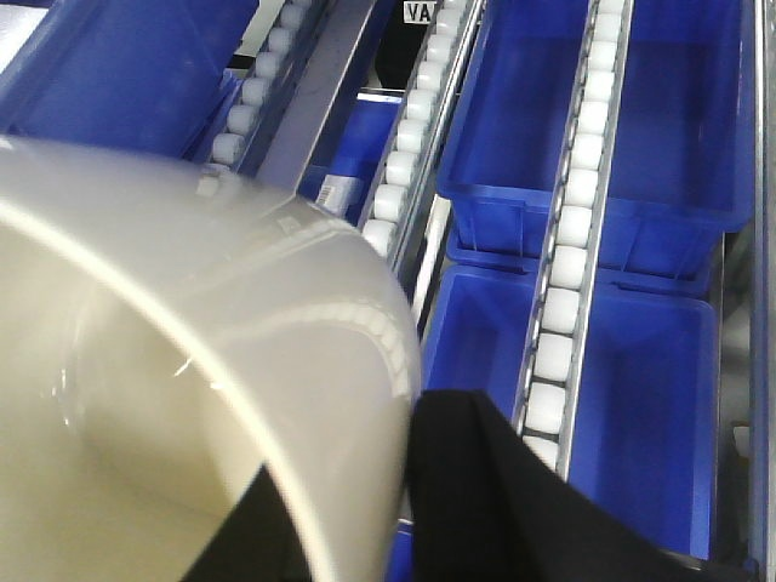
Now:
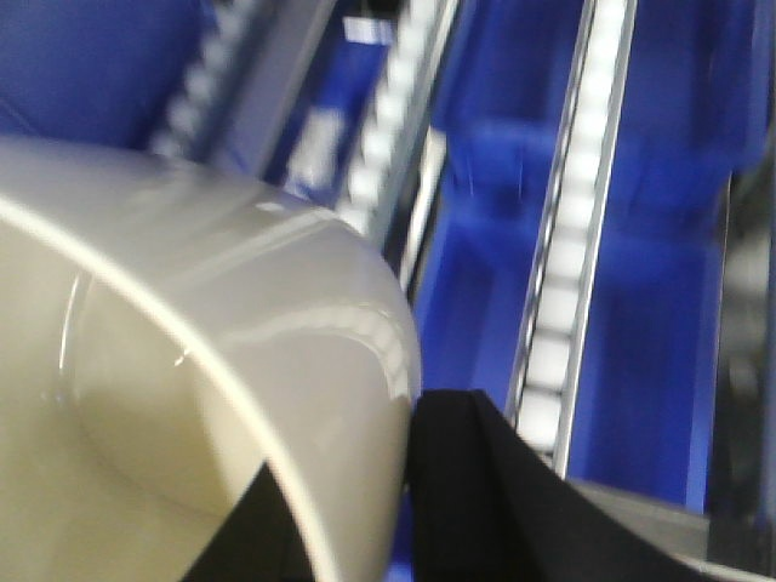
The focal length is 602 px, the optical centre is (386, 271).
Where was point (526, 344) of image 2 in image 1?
[525, 392]
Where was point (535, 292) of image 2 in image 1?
[532, 342]
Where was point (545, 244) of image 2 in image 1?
[541, 295]
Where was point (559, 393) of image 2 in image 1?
[556, 438]
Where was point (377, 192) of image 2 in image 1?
[386, 242]
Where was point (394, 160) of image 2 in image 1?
[401, 212]
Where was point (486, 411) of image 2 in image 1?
on the gripper
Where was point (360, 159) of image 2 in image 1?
[370, 215]
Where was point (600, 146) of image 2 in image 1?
[592, 203]
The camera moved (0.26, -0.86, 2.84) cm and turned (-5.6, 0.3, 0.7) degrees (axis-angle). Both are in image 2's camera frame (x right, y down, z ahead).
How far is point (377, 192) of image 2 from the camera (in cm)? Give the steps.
Match in image 1: (386, 242)
Lens distortion: small
Without the rotation = (386, 242) rotated by (5.6, -0.3, -0.7) degrees = (382, 183)
Parallax in y = 183 - 192 = -9 px, too small to triangulate
Depth: about 43.5 cm
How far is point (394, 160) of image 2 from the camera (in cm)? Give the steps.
Match in image 1: (401, 212)
Lens distortion: small
Without the rotation = (401, 212) rotated by (5.6, -0.3, -0.7) degrees = (397, 152)
Parallax in y = 152 - 160 = -8 px, too small to triangulate
Depth: about 44.7 cm
